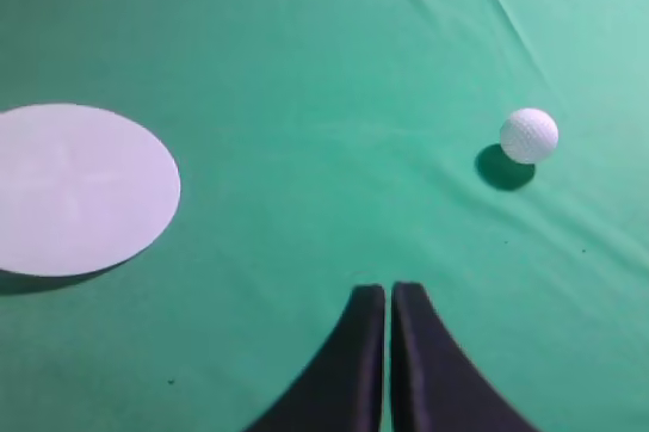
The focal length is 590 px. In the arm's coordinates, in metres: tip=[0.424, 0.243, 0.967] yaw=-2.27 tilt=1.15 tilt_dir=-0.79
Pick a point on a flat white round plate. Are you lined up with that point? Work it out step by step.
Flat white round plate: pixel (78, 189)
Where the gripper would land if it went straight down: below the picture
Error right in the picture ≈ -0.138 m
Error up in the picture ≈ 0.157 m
Picture right, in the arm's axes = (cos(yaw), sin(yaw)) = (cos(-2.27), sin(-2.27)) = (-0.644, -0.765)
Picture up, in the arm's axes = (-sin(yaw), cos(yaw)) = (0.765, -0.644)
Move = error right × picture right + error up × picture up = -0.138 × (-0.644, -0.765) + 0.157 × (0.765, -0.644) = (0.209, 0.004) m
New position = tip + move = (0.424, 0.243) + (0.209, 0.004) = (0.633, 0.247) m
Distance to move = √(0.209² + 0.004²) = 0.209 m
Lined up (within 0.02 m)? 0.209 ≥ 0.02, so no
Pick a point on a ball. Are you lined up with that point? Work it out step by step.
Ball: pixel (529, 134)
Where the gripper would land if it went straight down: below the picture
Error right in the picture ≈ 0.126 m
Error up in the picture ≈ 0.237 m
Picture right, in the arm's axes = (cos(yaw), sin(yaw)) = (cos(-2.27), sin(-2.27)) = (-0.644, -0.765)
Picture up, in the arm's axes = (-sin(yaw), cos(yaw)) = (0.765, -0.644)
Move = error right × picture right + error up × picture up = 0.126 × (-0.644, -0.765) + 0.237 × (0.765, -0.644) = (0.100, -0.249) m
New position = tip + move = (0.424, 0.243) + (0.100, -0.249) = (0.524, -0.006) m
Distance to move = √(0.100² + (-0.249)²) = 0.268 m
Lined up (within 0.02 m)? 0.268 ≥ 0.02, so no
